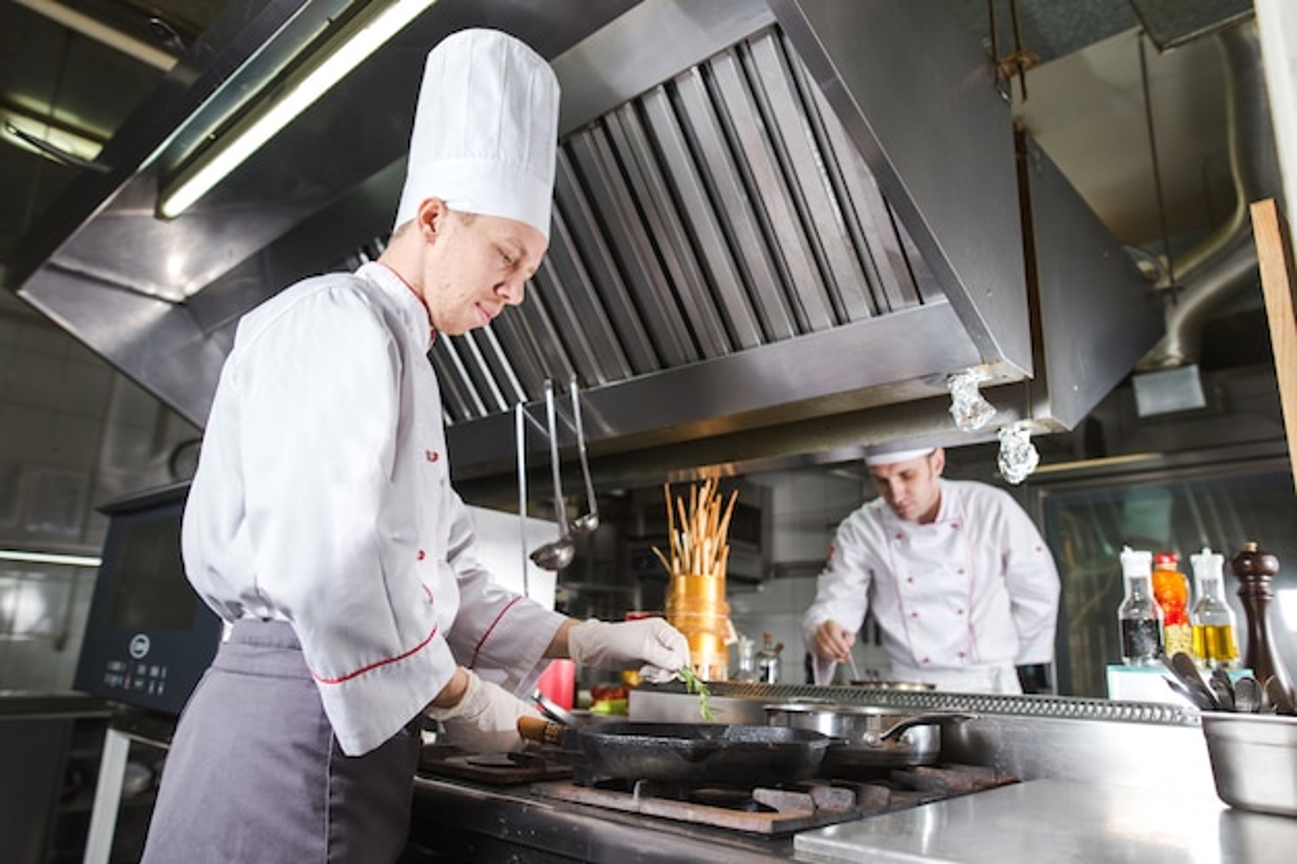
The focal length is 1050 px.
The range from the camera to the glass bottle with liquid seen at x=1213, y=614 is 5 feet.
